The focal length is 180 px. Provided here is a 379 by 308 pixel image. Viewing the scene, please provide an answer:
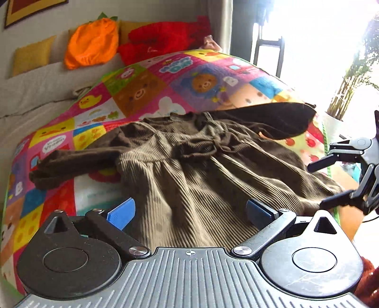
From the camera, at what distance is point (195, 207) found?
229mm

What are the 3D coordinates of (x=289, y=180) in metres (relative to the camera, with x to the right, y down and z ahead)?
(0.183, 0.044, 0.290)

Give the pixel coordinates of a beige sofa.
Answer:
(31, 99)

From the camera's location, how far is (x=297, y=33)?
183.7cm

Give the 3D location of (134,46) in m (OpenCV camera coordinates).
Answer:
(-0.346, -0.676, 0.898)

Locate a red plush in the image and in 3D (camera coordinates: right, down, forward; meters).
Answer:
(163, 38), at (-0.151, -0.675, 0.841)

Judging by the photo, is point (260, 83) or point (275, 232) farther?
point (260, 83)

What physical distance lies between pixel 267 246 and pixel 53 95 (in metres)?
1.27

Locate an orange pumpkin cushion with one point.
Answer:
(92, 42)

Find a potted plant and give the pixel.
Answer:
(351, 90)

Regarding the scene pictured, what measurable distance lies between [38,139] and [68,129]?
5.27 inches

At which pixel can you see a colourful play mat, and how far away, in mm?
[142, 95], 625 mm

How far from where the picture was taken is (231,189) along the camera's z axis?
250 mm

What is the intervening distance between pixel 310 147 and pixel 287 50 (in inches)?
108.78

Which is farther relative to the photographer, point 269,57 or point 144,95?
point 269,57

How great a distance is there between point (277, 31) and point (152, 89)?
9.125 feet

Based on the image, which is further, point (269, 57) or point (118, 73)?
point (269, 57)

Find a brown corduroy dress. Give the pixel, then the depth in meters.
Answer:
[201, 166], 0.309 meters

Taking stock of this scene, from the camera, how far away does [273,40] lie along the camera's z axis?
2264 mm

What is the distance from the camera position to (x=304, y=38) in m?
1.77

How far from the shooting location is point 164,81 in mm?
616

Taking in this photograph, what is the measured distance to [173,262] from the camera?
5.5 centimetres

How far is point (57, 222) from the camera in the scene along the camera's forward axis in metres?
0.07
